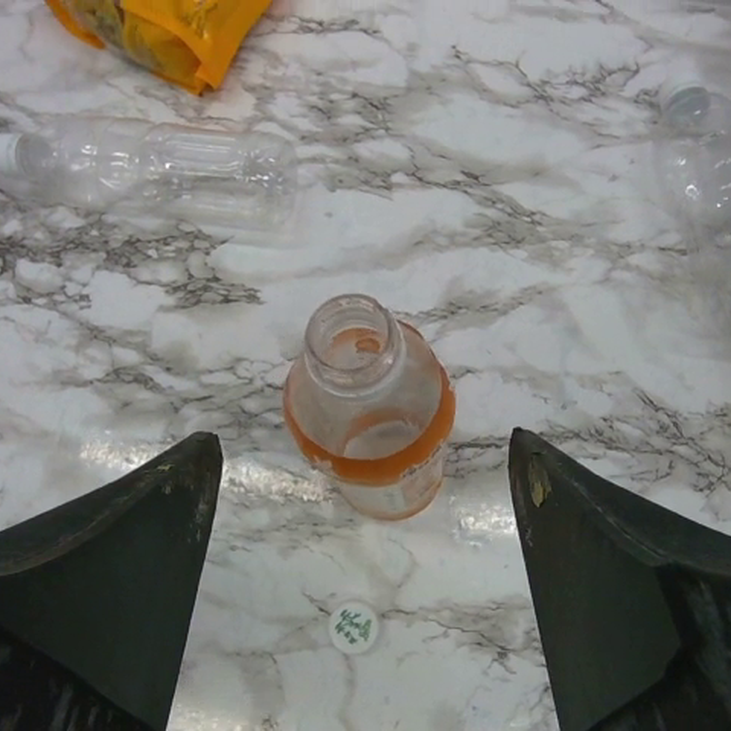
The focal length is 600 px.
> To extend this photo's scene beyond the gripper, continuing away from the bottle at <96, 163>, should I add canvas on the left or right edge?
Right.
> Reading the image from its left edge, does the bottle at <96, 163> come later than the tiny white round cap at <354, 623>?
No.
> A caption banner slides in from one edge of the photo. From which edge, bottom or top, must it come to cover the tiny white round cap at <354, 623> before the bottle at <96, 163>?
Bottom.
